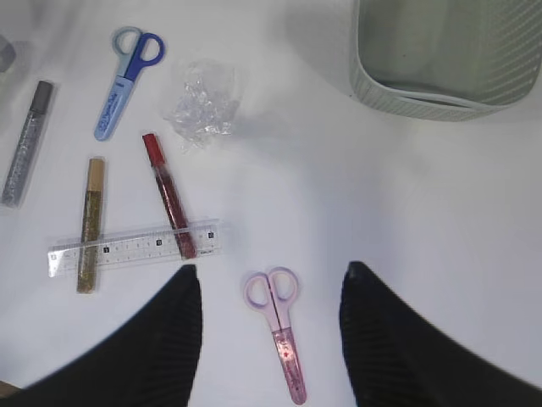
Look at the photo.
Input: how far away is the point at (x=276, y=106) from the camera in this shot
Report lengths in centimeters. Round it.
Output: Around 43 centimeters.
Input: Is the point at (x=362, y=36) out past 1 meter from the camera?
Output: No.
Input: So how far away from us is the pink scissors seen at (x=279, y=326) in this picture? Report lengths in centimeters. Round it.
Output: Around 39 centimeters.
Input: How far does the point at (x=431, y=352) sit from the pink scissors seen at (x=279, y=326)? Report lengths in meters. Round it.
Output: Around 0.34 meters.
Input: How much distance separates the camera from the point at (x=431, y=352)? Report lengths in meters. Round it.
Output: Around 0.07 meters.
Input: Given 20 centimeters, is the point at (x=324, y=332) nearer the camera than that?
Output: No.
